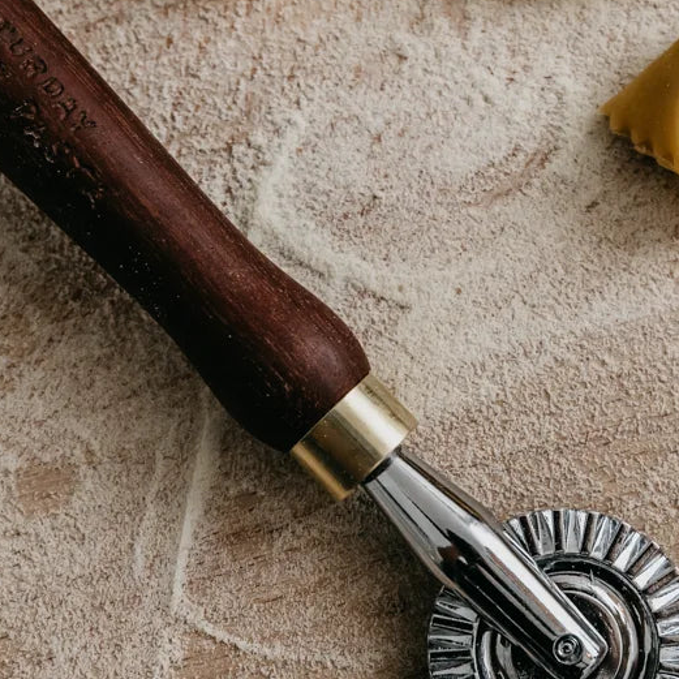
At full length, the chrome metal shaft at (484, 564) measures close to 4.2 centimetres.
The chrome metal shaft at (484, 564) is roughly 1.1 centimetres across.
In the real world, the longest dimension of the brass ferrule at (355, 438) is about 1.6 centimetres.
